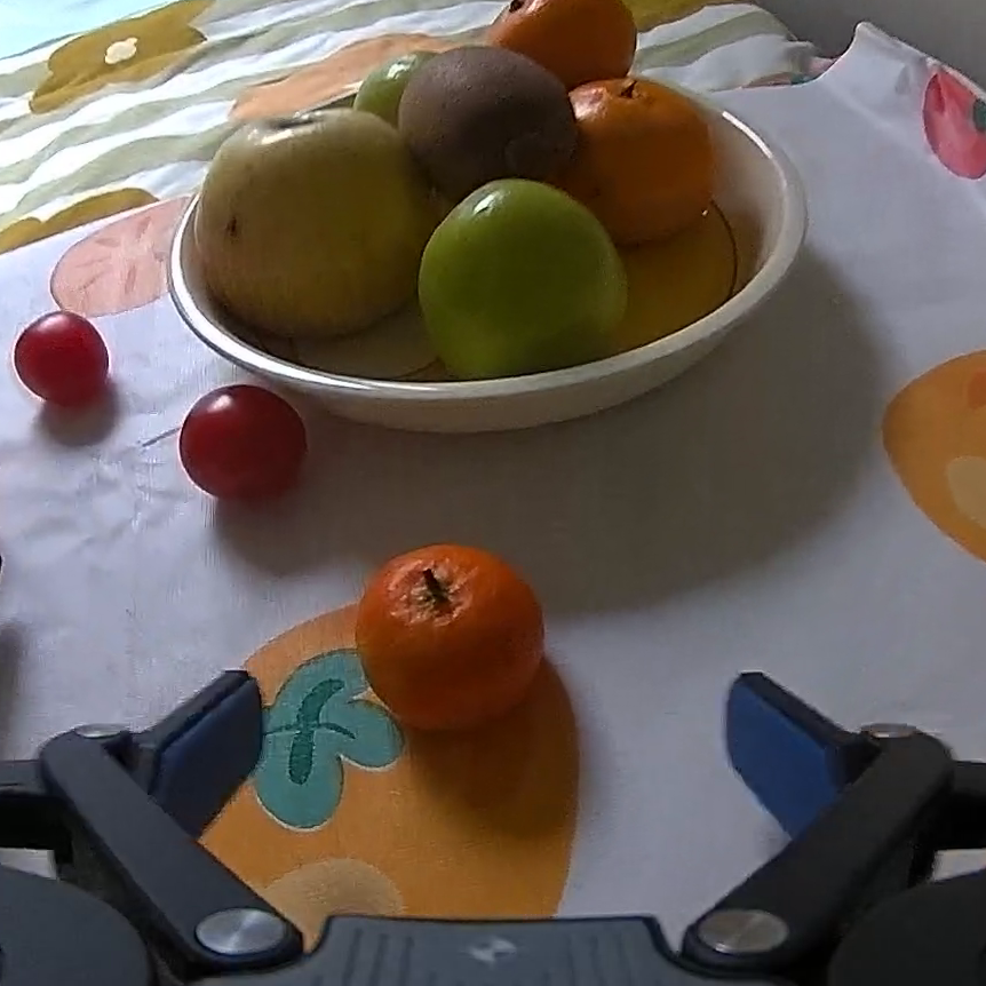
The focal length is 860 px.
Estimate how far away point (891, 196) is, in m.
0.29
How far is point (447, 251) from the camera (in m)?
0.21
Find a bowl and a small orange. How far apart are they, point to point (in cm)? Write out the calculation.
Bowl: at (760, 195), depth ≈ 25.6 cm
Small orange: at (448, 623), depth ≈ 16.2 cm
Difference in the image plane ≈ 15.4 cm
Depth difference = 25.6 − 16.2 = 9.4 cm
Distance = √(difference in the image plane² + depth difference²) = √(15.4² + 9.4²) = 18.0 cm
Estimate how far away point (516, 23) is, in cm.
26.7
